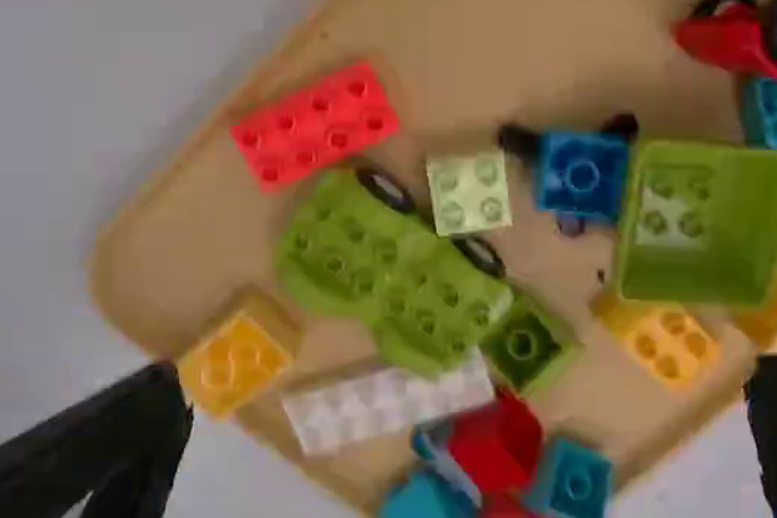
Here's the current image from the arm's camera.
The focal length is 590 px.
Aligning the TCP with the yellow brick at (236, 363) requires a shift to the left.
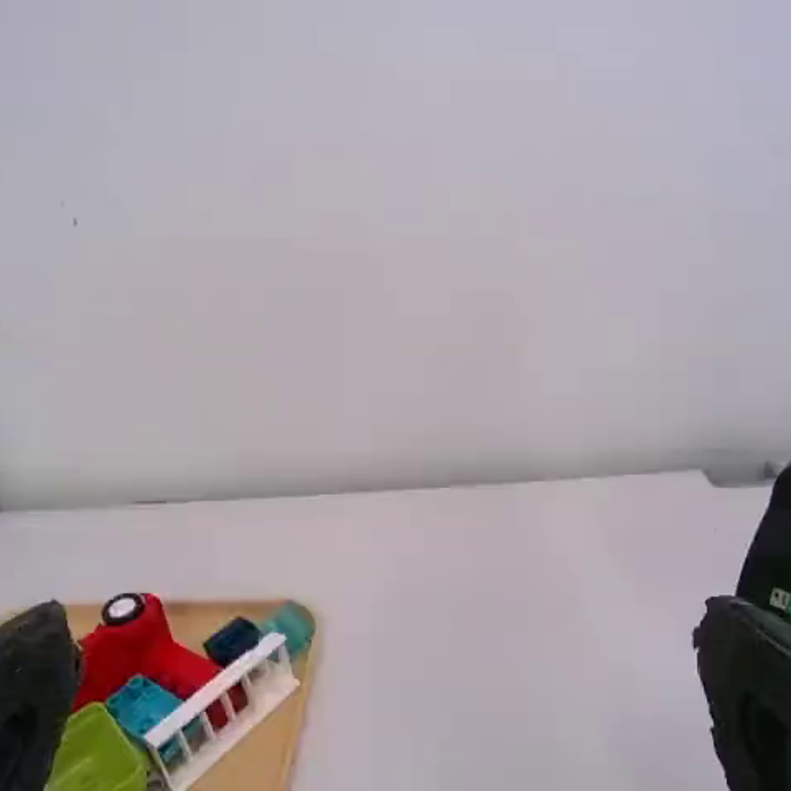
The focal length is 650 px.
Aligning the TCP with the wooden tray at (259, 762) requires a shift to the left.
